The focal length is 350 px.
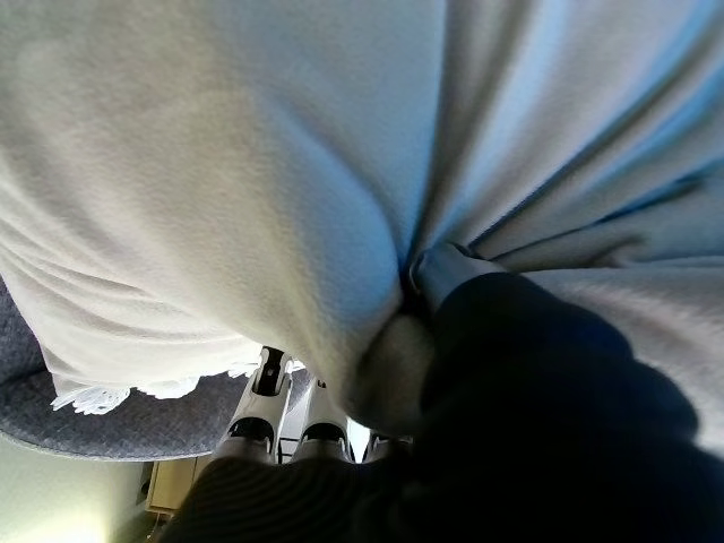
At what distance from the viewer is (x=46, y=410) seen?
0.342 m

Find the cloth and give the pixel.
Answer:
[227, 170]

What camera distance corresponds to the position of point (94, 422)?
358 millimetres

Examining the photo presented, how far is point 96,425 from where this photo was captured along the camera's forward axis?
0.359 meters

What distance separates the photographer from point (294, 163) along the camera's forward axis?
8.7cm

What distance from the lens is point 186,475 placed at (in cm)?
117.0
